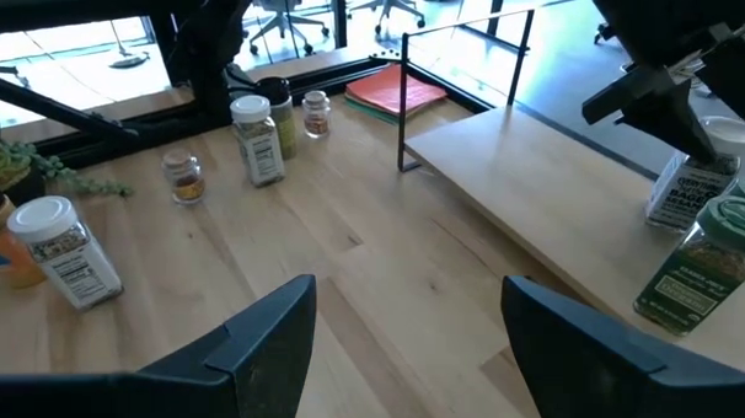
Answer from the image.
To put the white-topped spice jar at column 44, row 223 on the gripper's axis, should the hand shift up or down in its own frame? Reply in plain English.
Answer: In gripper coordinates, the vertical direction toward the white-topped spice jar at column 44, row 223 is down.
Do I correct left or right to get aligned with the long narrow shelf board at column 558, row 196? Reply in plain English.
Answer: The long narrow shelf board at column 558, row 196 lies to the gripper's right.
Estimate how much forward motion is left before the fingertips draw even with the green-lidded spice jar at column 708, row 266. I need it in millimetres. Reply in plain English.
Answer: In the gripper's forward direction, the gap from the tips to the green-lidded spice jar at column 708, row 266 measures 151 mm.
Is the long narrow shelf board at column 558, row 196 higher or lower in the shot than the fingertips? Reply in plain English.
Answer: The long narrow shelf board at column 558, row 196 is higher in the shot.
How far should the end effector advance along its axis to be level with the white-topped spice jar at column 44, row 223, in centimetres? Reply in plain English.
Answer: The remaining forward travel before the fingers are even with the white-topped spice jar at column 44, row 223 is 20.4 cm.
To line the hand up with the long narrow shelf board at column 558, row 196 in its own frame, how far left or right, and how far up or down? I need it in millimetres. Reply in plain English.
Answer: The sideways and vertical offset from the gripper's axis to the long narrow shelf board at column 558, row 196 is 195 mm right and 71 mm down.
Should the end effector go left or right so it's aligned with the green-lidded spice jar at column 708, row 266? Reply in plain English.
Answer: Measured against the claw, the green-lidded spice jar at column 708, row 266 lies right.
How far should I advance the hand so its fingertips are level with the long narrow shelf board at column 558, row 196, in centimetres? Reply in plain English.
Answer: In the gripper's forward direction, the gap from the tips to the long narrow shelf board at column 558, row 196 measures 33.1 cm.
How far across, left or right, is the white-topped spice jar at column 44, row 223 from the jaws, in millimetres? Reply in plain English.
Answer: The lateral shift required before the jaws line up with the white-topped spice jar at column 44, row 223 is 278 mm left.
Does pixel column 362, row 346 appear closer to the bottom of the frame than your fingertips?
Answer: Yes.
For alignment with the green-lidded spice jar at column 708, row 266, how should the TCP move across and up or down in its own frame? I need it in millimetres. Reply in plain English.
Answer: The in-plane displacement from the gripper axis to the green-lidded spice jar at column 708, row 266 amounts to 221 mm right and 68 mm down.
